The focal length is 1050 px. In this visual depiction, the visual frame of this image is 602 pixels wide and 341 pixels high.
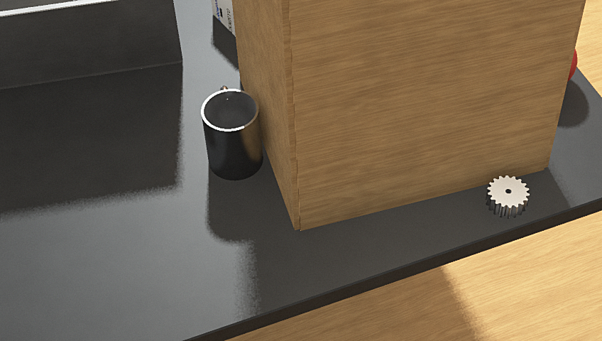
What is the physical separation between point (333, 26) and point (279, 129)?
212 millimetres

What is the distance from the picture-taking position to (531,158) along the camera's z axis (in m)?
1.377

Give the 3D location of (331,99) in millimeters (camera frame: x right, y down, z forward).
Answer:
(35, -80, 1184)

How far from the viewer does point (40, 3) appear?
1.640 m

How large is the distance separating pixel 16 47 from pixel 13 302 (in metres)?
0.364

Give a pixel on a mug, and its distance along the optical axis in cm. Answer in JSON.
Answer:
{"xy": [234, 144], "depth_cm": 135.5}

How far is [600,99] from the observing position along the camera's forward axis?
1486mm

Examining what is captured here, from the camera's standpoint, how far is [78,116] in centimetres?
149.6

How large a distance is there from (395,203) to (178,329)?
0.325 metres

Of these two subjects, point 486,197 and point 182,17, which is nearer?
point 486,197

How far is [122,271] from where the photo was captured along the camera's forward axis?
131.9cm

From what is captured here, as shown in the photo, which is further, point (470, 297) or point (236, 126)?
point (470, 297)

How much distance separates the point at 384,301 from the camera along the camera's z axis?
2.354 metres

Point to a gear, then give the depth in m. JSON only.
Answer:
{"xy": [507, 197], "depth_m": 1.348}

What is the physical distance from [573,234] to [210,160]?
1.310 m

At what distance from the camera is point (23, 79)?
4.985 ft

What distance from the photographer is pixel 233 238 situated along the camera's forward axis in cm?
134.7

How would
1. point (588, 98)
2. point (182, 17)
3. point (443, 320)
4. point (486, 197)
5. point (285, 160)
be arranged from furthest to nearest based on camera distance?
point (443, 320), point (182, 17), point (588, 98), point (486, 197), point (285, 160)

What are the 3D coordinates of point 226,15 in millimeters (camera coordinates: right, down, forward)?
(-113, -235, 1585)

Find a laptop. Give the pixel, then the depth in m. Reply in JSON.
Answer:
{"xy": [84, 38], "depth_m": 1.449}
